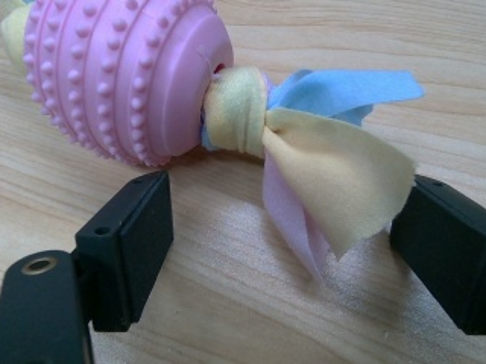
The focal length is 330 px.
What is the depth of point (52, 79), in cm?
7.8
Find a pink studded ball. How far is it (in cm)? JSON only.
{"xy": [123, 58], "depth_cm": 7.4}
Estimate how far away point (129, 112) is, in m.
0.079
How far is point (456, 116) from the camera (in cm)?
12.7
